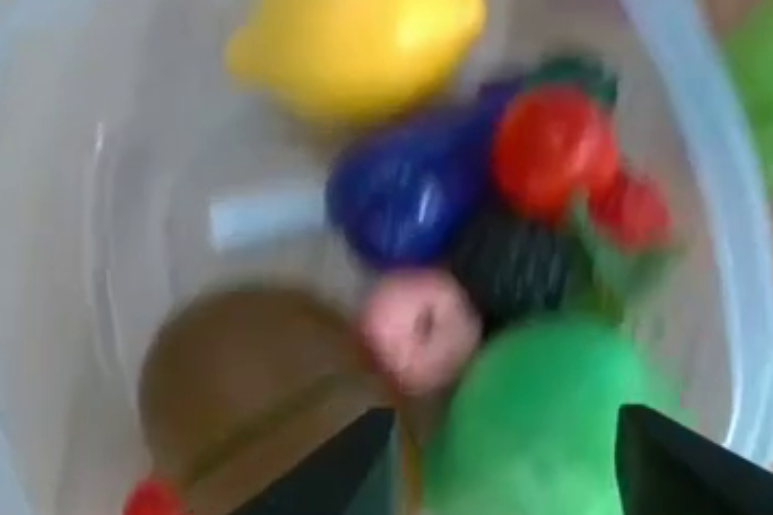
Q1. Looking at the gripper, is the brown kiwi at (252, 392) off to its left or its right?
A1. Left, judging by the image.

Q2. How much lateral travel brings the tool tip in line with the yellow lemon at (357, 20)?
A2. For the yellow lemon at (357, 20): 3.1 centimetres to the left.

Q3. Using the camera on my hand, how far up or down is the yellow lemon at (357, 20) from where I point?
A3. That's 6.2 centimetres up, gripper frame.

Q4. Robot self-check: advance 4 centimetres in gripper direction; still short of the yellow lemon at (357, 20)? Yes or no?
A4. yes

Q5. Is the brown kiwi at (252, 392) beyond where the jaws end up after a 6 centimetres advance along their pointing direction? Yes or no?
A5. no

